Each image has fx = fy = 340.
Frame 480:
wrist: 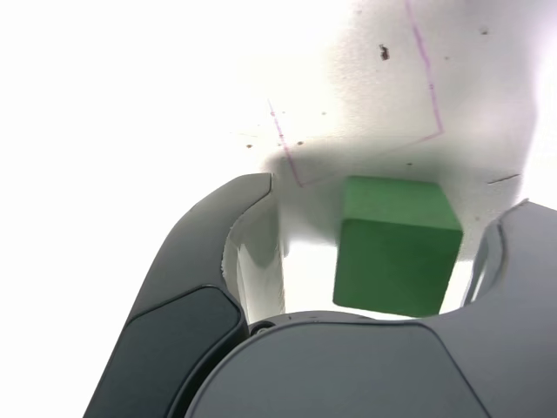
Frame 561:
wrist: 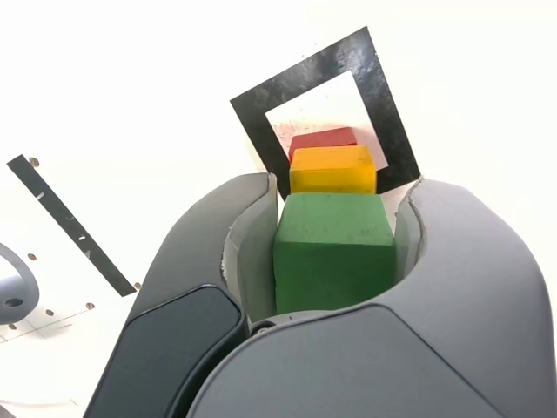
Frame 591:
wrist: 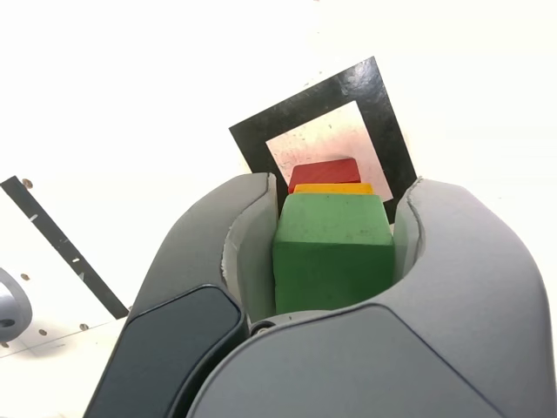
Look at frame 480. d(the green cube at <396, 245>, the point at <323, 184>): 5 centimetres
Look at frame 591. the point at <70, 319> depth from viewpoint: 33 centimetres
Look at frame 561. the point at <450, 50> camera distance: 20 centimetres
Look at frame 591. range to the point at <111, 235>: 27 centimetres
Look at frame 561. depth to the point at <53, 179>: 28 centimetres
